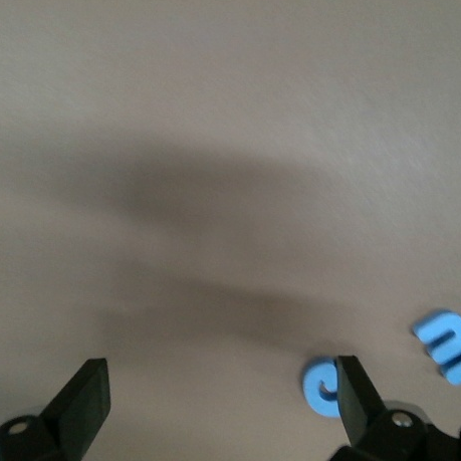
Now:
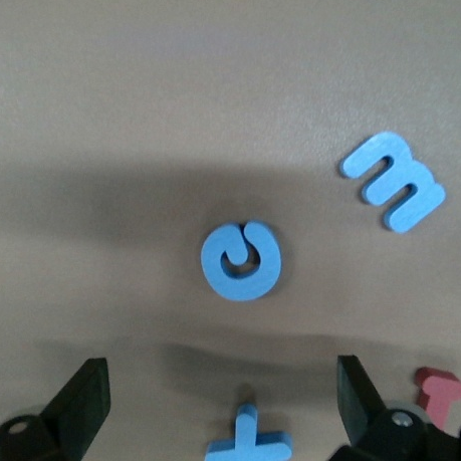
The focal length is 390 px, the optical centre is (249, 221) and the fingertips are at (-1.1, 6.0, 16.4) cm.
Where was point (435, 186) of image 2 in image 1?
out of view
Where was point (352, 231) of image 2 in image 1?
[416, 375]
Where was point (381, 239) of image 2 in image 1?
[438, 385]
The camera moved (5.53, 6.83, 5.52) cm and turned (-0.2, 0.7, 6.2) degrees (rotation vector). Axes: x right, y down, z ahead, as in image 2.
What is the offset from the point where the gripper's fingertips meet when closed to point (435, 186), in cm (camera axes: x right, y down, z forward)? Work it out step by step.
In image 1: out of view, so can't triangulate
Depth ≈ 14.4 cm
Right of the camera = (x - centre x) · depth / focal length = (435 - 249) · 14.4 / 390 = 6.9 cm
Down from the camera = (y - centre y) · depth / focal length = (186 - 221) · 14.4 / 390 = -1.3 cm
From the fingertips = (right, down, depth) - fingertips = (6.9, -1.3, 14.4) - (-1.1, 6.0, 16.4) = (8.0, -7.3, -2.0) cm
Between the fingers? no
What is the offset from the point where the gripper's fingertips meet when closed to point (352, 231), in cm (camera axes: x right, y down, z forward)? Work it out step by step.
In image 1: (416, 375)
Lens distortion: small
Corrected for the turn = (416, 375) rotated by (0.2, -0.7, -6.2) degrees = (426, 354)
Parallax in y = 354 - 231 = 123 px
Pixels from centre = 354 - 221 = 133 px
Depth = (focal length · move down - pixels from centre · move ahead) / parallax = (390 · 6.83 - 133 · 5.52) / 123 = (2663.7 - 734.16) / 123 = 1929.54 / 123 = 15.7 cm
Right of the camera = (x - centre x) · depth / focal length = (352 - 249) · 15.7 / 390 = 4.1 cm
Down from the camera = (y - centre y) · depth / focal length = (231 - 221) · 15.7 / 390 = 0.4 cm
From the fingertips = (right, down, depth) - fingertips = (4.1, 0.4, 15.7) - (-1.1, 6.0, 16.4) = (5.2, -5.6, -0.7) cm
Between the fingers? no
